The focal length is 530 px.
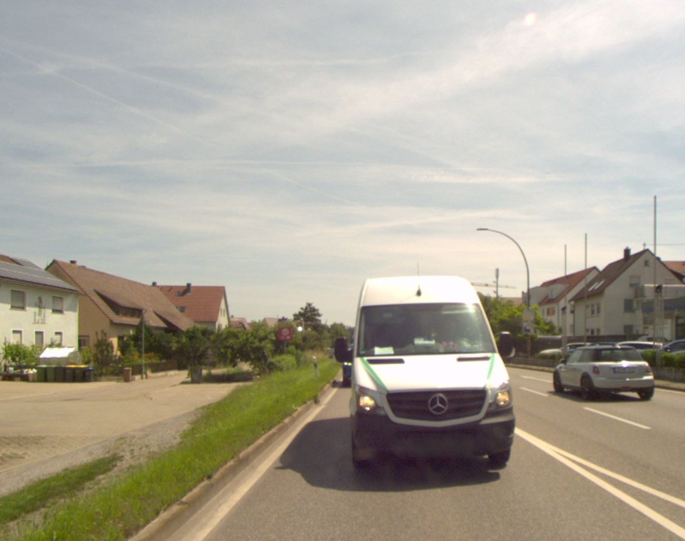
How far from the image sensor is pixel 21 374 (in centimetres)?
3480

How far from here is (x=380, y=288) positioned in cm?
784

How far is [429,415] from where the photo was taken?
555 centimetres

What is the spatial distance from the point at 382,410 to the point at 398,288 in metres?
2.61

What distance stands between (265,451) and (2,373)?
34.3 m

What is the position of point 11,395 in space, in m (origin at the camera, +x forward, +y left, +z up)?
(26.58, 16.04, -6.26)

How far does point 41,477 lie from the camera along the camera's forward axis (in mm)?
8713

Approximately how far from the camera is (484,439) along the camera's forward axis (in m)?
5.44

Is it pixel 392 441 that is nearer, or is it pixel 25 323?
pixel 392 441

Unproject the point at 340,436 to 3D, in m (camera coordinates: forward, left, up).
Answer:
(9.24, 0.01, -3.02)

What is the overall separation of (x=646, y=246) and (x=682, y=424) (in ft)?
185

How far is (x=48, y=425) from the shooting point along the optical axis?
14.8 metres

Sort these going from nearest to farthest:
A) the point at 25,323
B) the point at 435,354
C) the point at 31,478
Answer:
1. the point at 435,354
2. the point at 31,478
3. the point at 25,323

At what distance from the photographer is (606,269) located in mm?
63794

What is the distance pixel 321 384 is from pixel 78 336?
3421 centimetres

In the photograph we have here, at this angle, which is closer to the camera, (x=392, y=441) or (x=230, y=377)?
(x=392, y=441)

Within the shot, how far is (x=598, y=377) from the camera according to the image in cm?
1205

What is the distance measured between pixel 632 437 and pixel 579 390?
5.31 meters

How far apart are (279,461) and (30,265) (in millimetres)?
45222

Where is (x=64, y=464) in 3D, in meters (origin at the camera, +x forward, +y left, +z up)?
(9.70, 5.06, -3.59)

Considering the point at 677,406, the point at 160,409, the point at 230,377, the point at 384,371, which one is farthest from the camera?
the point at 230,377

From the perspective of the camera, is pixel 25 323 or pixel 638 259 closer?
pixel 25 323

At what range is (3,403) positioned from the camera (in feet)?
72.6
